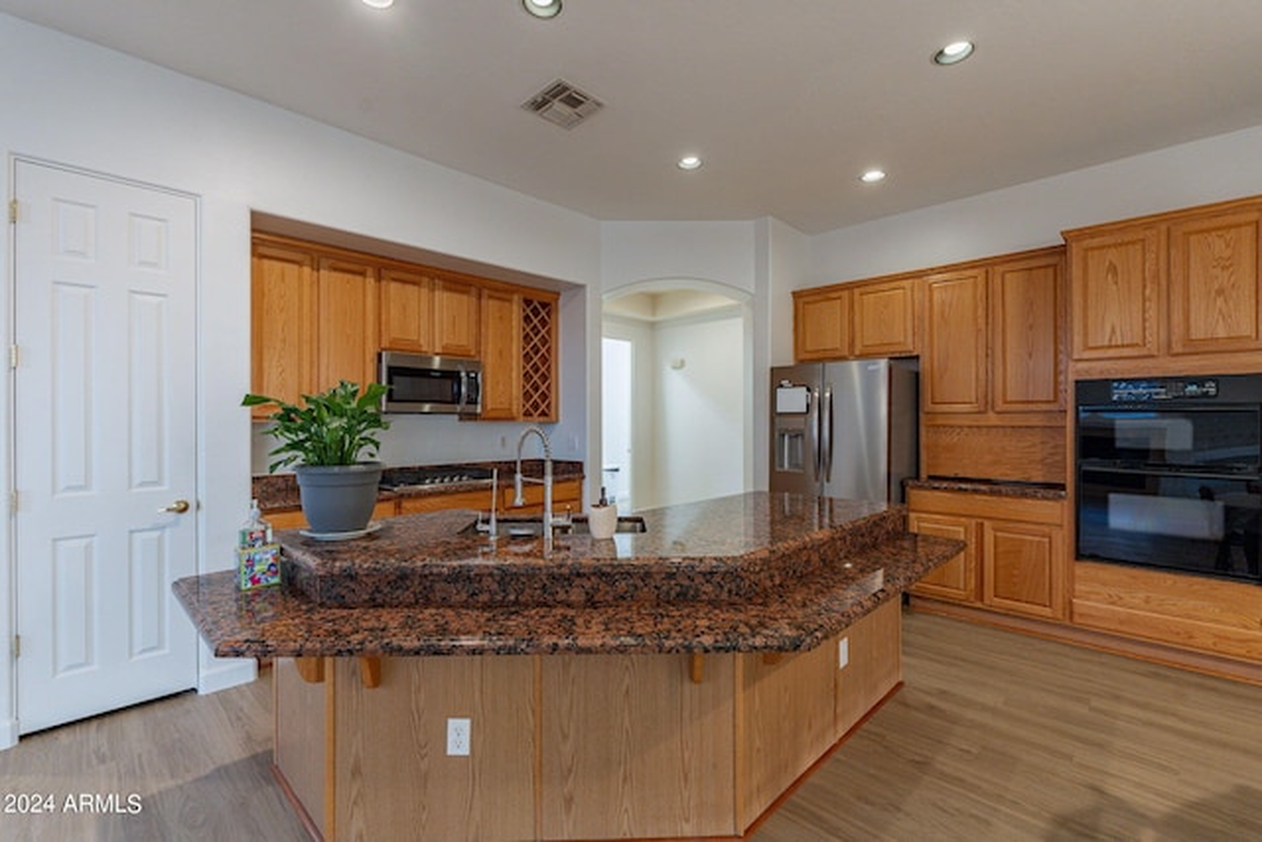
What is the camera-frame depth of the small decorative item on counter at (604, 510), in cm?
207.2
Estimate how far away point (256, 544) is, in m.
1.948
